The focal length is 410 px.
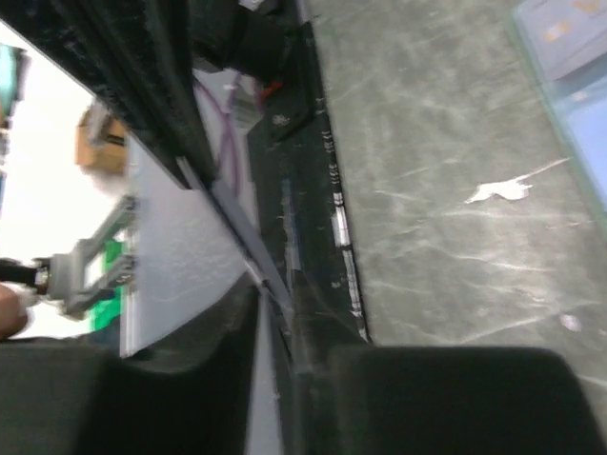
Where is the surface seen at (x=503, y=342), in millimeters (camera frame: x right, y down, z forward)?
(116, 66, 242)

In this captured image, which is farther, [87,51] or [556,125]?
[556,125]

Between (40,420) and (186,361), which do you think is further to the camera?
(186,361)

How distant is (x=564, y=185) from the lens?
229mm

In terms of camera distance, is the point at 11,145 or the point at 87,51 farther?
the point at 11,145

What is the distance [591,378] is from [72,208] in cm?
271.0

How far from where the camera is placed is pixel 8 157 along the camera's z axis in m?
2.363

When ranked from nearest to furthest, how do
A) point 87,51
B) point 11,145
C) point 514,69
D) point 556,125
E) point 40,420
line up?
point 40,420
point 87,51
point 556,125
point 514,69
point 11,145

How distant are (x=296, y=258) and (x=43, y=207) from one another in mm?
2472

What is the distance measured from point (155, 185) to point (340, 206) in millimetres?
473

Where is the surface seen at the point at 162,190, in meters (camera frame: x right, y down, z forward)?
(-0.241, -0.063, 0.698)

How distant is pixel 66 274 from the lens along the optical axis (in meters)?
0.985

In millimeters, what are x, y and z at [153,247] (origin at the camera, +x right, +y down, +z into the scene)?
(-252, 35, 688)

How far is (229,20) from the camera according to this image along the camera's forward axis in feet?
1.239

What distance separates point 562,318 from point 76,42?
0.803 ft

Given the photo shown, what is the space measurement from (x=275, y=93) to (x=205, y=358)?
1.364ft

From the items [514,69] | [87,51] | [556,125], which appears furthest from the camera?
[514,69]

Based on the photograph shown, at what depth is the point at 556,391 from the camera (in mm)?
32

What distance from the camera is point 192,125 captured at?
0.109 meters

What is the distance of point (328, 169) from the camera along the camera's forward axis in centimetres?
37.8

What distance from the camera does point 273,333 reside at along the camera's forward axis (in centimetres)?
40.0

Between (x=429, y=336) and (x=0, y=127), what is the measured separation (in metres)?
3.130

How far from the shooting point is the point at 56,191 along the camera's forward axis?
7.930 feet
